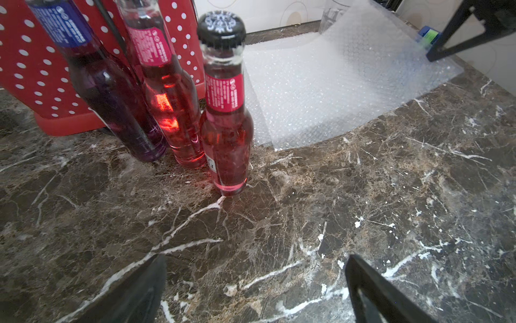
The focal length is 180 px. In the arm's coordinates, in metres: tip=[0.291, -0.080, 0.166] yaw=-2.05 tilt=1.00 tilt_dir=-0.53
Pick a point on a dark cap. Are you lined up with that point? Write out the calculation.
Dark cap: at (221, 28)
Spot straight below the gripper: (245, 269)
Error right in the image ≈ -0.023 m
Error up in the image ≈ 0.102 m
Image right, in the arm's axes = (cos(yaw), sin(yaw)) = (cos(-2.05), sin(-2.05)) = (-0.461, -0.887)
Image up, in the arm's axes = (-sin(yaw), cos(yaw)) = (0.887, -0.461)
Move = error right × image right + error up × image up = -0.023 × (-0.461, -0.887) + 0.102 × (0.887, -0.461) = (0.101, -0.027) m
Target = tip + move = (0.291, -0.080) + (0.101, -0.027) = (0.392, -0.107) m
Length of the move = √(0.101² + (-0.027)²) = 0.105 m
Lined up (within 0.02 m)? 0.105 ≥ 0.02, so no
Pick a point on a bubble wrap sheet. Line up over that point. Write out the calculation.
Bubble wrap sheet: at (326, 81)
Spot straight below the gripper: (245, 269)
Error right in the image ≈ 0.177 m
Error up in the image ≈ 0.353 m
Image right, in the arm's axes = (cos(yaw), sin(yaw)) = (cos(-2.05), sin(-2.05)) = (-0.461, -0.887)
Image up, in the arm's axes = (-sin(yaw), cos(yaw)) = (0.887, -0.461)
Move = error right × image right + error up × image up = 0.177 × (-0.461, -0.887) + 0.353 × (0.887, -0.461) = (0.232, -0.320) m
Target = tip + move = (0.291, -0.080) + (0.232, -0.320) = (0.523, -0.400) m
Length of the move = √(0.232² + (-0.320)²) = 0.395 m
Lined up before moving (within 0.02 m)? 0.395 ≥ 0.02, so no
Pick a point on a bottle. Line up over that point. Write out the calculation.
Bottle: at (104, 83)
Spot straight below the gripper: (245, 269)
Error right in the image ≈ -0.147 m
Error up in the image ≈ 0.147 m
Image right, in the arm's axes = (cos(yaw), sin(yaw)) = (cos(-2.05), sin(-2.05)) = (-0.461, -0.887)
Image up, in the arm's axes = (-sin(yaw), cos(yaw)) = (0.887, -0.461)
Move = error right × image right + error up × image up = -0.147 × (-0.461, -0.887) + 0.147 × (0.887, -0.461) = (0.198, 0.063) m
Target = tip + move = (0.291, -0.080) + (0.198, 0.063) = (0.489, -0.017) m
Length of the move = √(0.198² + 0.063²) = 0.208 m
Lined up before moving (within 0.02 m)? 0.208 ≥ 0.02, so no
